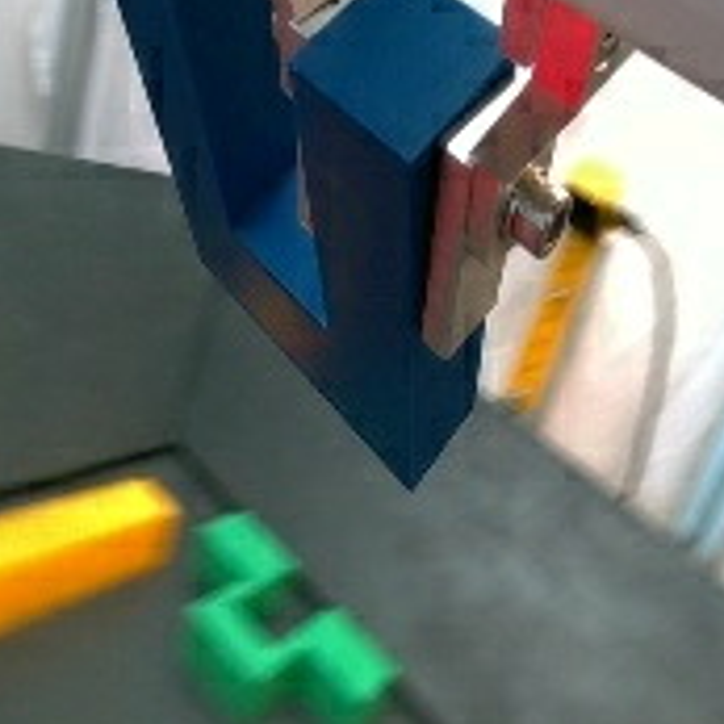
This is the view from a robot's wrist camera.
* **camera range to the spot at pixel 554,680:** 482 mm
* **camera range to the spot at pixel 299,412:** 610 mm
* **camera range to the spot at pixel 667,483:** 589 mm
